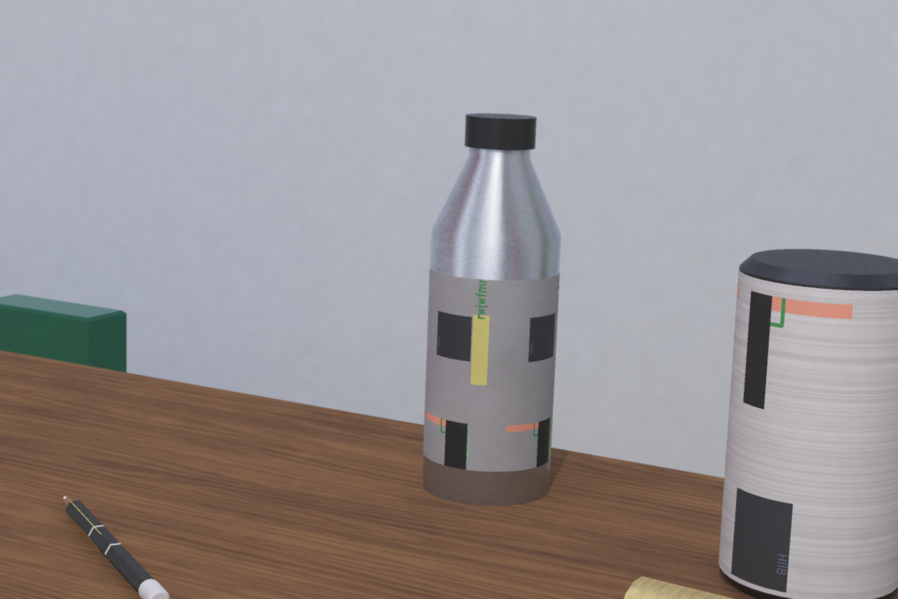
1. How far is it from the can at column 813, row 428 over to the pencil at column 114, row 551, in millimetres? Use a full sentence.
Going straight from the can at column 813, row 428 to the pencil at column 114, row 551 covers 255 mm.
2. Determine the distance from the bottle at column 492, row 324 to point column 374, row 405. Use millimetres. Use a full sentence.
The segment joining the bottle at column 492, row 324 and point column 374, row 405 has a length of 2596 mm.
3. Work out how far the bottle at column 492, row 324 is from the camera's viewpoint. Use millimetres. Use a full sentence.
In this image, the depth of the bottle at column 492, row 324 is roughly 679 mm.
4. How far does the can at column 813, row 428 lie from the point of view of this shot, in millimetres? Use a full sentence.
As far as I can tell, the can at column 813, row 428 is 570 mm from the camera.
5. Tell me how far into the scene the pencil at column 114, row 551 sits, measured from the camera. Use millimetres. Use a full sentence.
The distance from the camera to the pencil at column 114, row 551 is 600 mm.
